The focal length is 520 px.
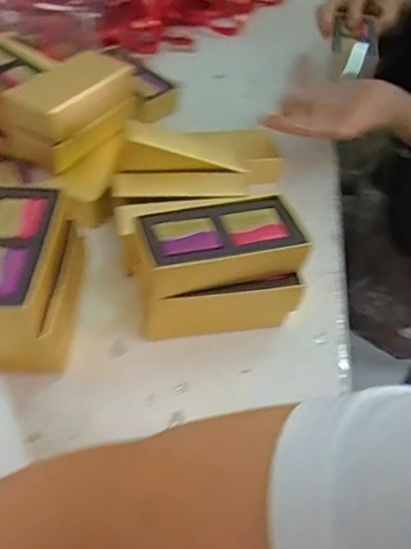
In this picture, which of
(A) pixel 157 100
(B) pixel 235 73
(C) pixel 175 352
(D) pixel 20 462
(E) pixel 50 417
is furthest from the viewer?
(B) pixel 235 73

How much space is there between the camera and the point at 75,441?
0.355m

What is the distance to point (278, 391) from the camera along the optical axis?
38.5cm

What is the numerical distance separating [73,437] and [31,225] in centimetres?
14.7

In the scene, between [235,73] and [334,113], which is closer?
[334,113]

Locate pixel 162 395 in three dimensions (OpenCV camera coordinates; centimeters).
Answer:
(-3.1, 8.8, 37.8)

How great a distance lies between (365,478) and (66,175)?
410 millimetres

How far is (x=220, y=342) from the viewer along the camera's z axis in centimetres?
40.8

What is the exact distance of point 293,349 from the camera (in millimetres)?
411

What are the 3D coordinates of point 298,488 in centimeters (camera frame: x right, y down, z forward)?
(3.0, 6.8, 16.5)

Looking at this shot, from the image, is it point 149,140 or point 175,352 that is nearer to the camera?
point 175,352

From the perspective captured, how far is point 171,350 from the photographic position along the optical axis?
401 millimetres

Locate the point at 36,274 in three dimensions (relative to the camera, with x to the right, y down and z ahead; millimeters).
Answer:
(-104, 0, 322)

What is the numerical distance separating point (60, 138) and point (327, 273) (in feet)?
0.881

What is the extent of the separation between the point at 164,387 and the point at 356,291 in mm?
507

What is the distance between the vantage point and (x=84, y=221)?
0.472 meters

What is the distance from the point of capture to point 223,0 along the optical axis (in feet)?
2.823

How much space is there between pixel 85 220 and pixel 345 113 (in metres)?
0.264

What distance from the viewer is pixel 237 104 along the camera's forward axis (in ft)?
2.278

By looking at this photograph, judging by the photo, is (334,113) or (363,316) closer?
(334,113)

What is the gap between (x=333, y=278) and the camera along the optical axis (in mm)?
467

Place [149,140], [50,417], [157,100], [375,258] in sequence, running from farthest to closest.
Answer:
1. [375,258]
2. [157,100]
3. [149,140]
4. [50,417]

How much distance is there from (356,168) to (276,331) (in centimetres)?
53.9
